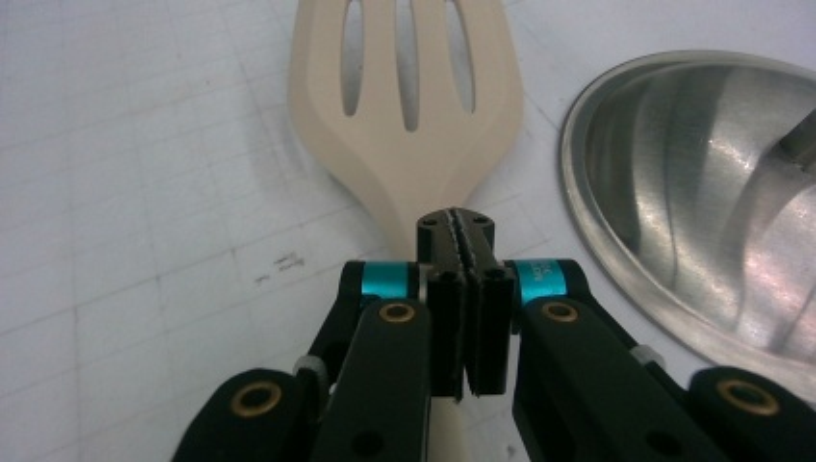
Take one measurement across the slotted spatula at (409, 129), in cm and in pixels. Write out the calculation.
Real size ≈ 7.2 cm
Edge pixels: (297, 129), (518, 129)
Apparent size = 518 - 297 = 221 px
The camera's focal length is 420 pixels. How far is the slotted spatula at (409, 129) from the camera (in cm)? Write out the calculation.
Depth = focal length * real size / apparent size = 420 * 7.2 / 221 = 13.7 cm
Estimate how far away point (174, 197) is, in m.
0.145
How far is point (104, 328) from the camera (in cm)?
12.1
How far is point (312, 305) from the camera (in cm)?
12.5
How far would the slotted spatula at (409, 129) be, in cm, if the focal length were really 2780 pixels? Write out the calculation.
Depth = focal length * real size / apparent size = 2780 * 7.2 / 221 = 90.6 cm
